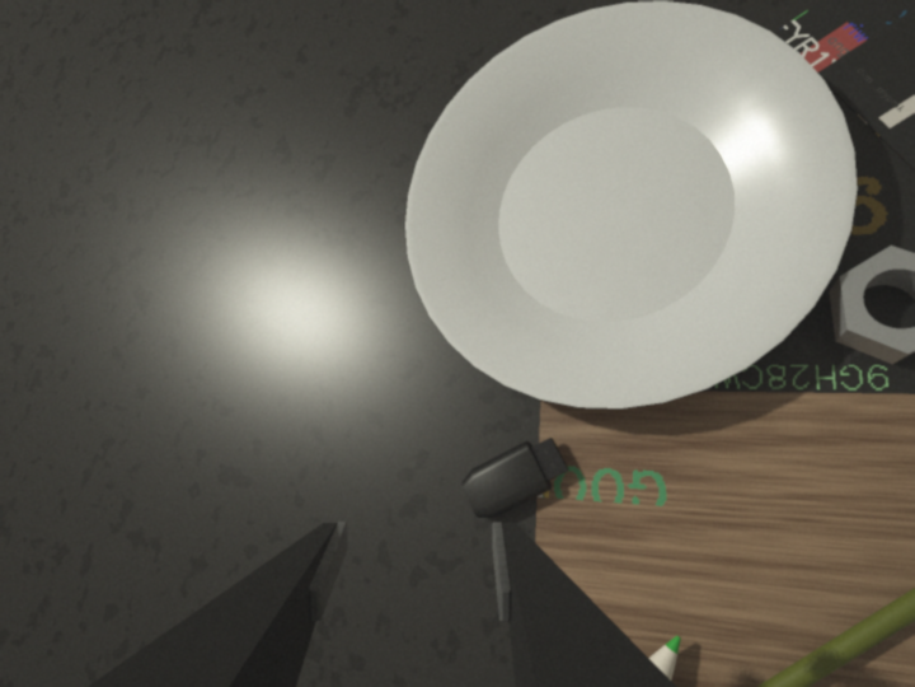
How far must the arm move sideways so the gripper is aligned with the nut @ (x=854, y=314), in centimetres? Answer in JSON. Count right as positive. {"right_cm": 14.0}
How far must the arm move sideways so the gripper is aligned with the surface at (x=481, y=612), in centimetres? Answer in JSON. Use signs: + is right. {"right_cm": 1.7}
How far must the arm move sideways so the gripper is aligned with the plug @ (x=514, y=477), in centimetres? Answer in JSON. Count right as positive. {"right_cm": 3.0}
How far must the arm move sideways so the gripper is aligned with the card @ (x=864, y=61), in centimetres? Answer in JSON. Count right as positive. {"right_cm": 16.5}
How far must the arm move sideways so the gripper is aligned with the plate @ (x=630, y=205), in centimetres? Answer in JSON. Use signs: + is right. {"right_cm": 7.9}
How far must the arm move sideways so the gripper is aligned with the surface at (x=50, y=308), in centimetres? Answer in JSON. Count right as positive. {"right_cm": -23.2}
